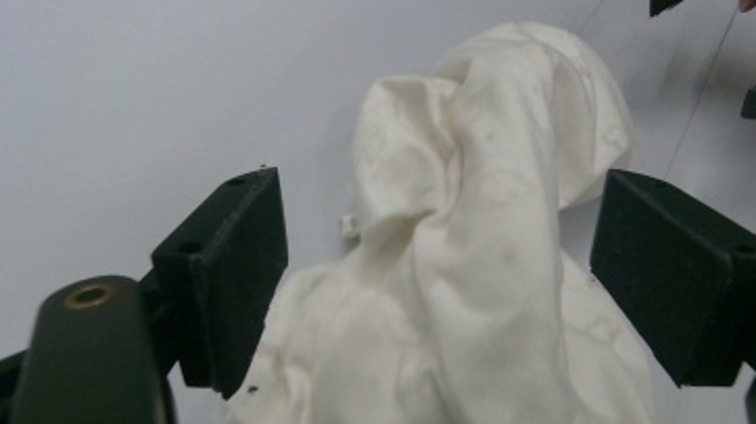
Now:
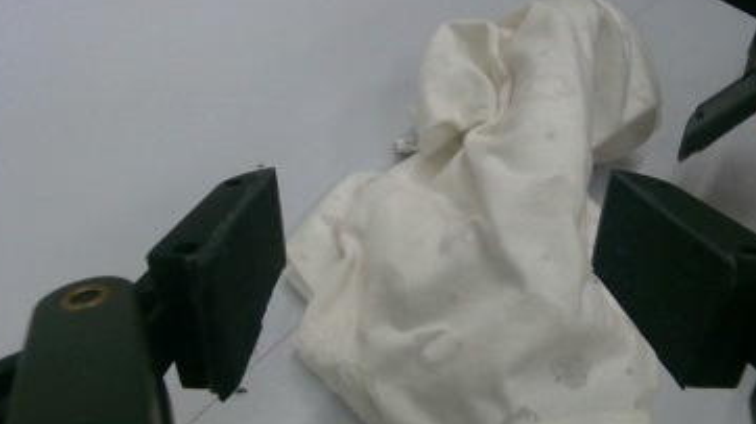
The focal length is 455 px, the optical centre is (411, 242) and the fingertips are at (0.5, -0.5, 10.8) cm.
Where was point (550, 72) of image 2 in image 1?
[500, 166]
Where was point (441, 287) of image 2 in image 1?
out of view
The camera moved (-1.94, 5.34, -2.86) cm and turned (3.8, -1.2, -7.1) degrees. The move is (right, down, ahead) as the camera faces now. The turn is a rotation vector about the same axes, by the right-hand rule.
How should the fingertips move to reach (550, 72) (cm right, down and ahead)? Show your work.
Match in image 1: (500, 166)
Lens distortion: small
Corrected for the turn = (500, 166) rotated by (-3.8, 1.2, 7.1) degrees = (516, 208)
Disparity in y = 208 - 72 = 136 px
Pixels from centre = 208 - 242 = -34 px
Depth = (focal length · move down - pixels from centre · move ahead) / disparity = (455 · 5.34 - (-34) · (-2.86)) / 136 = (2429.7 - 97.24) / 136 = 2332.46 / 136 = 17.2 cm
Right of the camera = (x - centre x) · depth / focal length = (550 - 411) · 17.2 / 455 = 5.3 cm
Down from the camera = (y - centre y) · depth / focal length = (72 - 242) · 17.2 / 455 = -6.4 cm
Offset = (right, down, depth) - fingertips = (5.3, -6.4, 17.2) - (0.5, -0.5, 10.8) = (4.8, -5.9, 6.4) cm
Between the fingers? no
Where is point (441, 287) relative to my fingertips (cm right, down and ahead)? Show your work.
Match in image 1: out of view, so can't triangulate
Depth by eye ≈ 15.2 cm
Right of the camera = (x - centre x) · depth / focal length = (441 - 411) · 15.2 / 455 = 1.0 cm
Down from the camera = (y - centre y) · depth / focal length = (287 - 242) · 15.2 / 455 = 1.5 cm
Offset = (right, down, depth) - fingertips = (1.0, 1.5, 15.2) - (0.5, -0.5, 10.8) = (0.5, 2.0, 4.4) cm
Between the fingers? no
